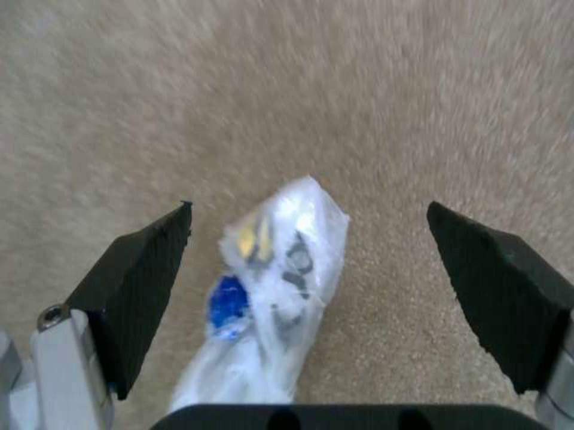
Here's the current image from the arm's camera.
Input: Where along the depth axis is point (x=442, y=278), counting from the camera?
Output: About 222mm.
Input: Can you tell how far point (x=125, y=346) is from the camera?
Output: Roughly 75mm from the viewpoint.
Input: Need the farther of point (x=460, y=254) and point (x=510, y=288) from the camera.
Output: Point (x=460, y=254), by depth.
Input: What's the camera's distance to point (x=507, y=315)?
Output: 82mm.
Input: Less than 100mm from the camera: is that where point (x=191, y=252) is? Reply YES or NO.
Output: NO
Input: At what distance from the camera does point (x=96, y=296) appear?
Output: Somewhere near 71mm.
